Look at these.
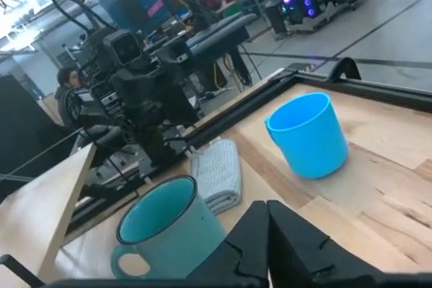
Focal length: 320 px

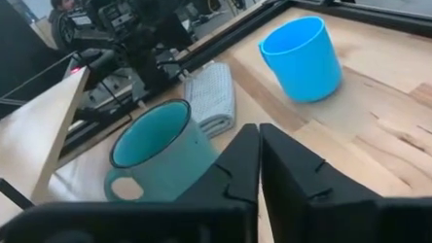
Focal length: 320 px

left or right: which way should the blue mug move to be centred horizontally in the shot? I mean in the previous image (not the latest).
left
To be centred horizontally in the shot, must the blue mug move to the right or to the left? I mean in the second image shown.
left
